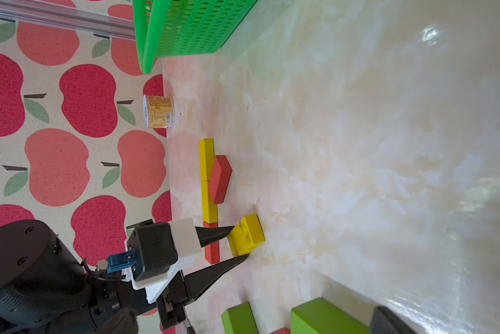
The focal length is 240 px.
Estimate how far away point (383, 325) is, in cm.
8.6
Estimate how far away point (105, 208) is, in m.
0.726
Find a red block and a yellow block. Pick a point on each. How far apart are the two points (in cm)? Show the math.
Red block: pixel (221, 174), depth ≈ 31.6 cm
Yellow block: pixel (245, 238), depth ≈ 26.7 cm
Offset in the image plane ≈ 7.4 cm
Depth offset = 31.6 - 26.7 = 4.9 cm
Total distance = sqrt(offset in the image plane^2 + depth offset^2) = sqrt(7.4^2 + 4.9^2) = 8.9 cm
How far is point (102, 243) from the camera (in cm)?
72.1
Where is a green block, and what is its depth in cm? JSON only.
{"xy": [238, 317], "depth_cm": 28.6}
